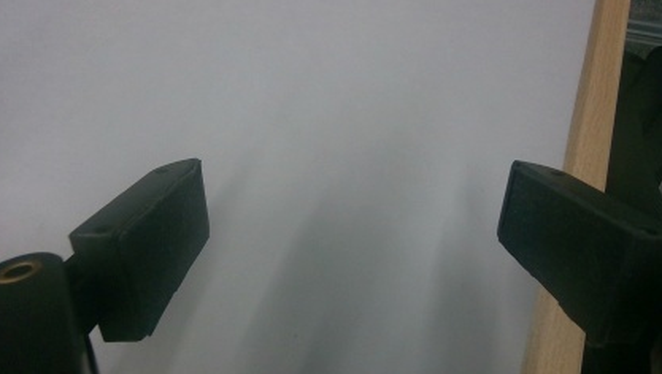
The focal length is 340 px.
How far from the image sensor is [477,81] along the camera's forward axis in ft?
0.496

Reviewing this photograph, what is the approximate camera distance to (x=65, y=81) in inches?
7.24

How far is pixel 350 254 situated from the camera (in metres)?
0.121

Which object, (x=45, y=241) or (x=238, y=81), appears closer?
(x=45, y=241)

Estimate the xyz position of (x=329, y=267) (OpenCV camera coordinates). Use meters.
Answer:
(-0.001, 0.028, 0.119)

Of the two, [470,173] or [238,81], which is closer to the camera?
[470,173]

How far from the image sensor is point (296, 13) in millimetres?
189

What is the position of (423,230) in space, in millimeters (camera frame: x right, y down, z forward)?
(33, 15, 122)

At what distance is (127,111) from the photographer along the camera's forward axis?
16.7cm

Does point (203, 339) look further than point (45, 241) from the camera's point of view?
No

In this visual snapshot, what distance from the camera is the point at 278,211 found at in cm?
13.2

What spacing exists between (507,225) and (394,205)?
0.141 feet

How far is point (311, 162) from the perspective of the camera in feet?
0.461

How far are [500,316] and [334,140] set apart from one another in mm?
88

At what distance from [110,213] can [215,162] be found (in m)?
0.079

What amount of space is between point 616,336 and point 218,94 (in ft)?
0.543

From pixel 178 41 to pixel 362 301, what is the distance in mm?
170

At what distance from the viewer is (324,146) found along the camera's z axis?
144 mm

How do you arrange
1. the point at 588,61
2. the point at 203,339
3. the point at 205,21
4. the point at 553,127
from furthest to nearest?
1. the point at 205,21
2. the point at 588,61
3. the point at 553,127
4. the point at 203,339

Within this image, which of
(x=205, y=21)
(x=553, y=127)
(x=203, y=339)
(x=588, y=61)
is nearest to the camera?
(x=203, y=339)

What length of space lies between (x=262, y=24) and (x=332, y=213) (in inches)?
4.79

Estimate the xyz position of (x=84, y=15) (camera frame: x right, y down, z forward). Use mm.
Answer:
(-154, -108, 213)

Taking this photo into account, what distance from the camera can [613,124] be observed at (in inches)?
6.43
